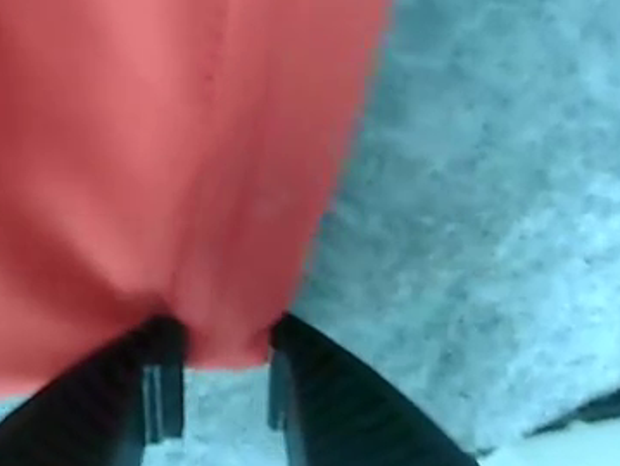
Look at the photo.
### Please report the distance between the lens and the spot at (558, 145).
Approximately 11.9 centimetres.

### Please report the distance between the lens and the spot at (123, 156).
Approximately 9.4 centimetres.

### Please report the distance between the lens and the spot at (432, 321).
Approximately 13.8 centimetres.

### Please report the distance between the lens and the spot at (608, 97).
Approximately 11.6 centimetres.

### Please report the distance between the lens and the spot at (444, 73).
Approximately 10.2 centimetres.

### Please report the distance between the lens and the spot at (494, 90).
Approximately 10.7 centimetres.

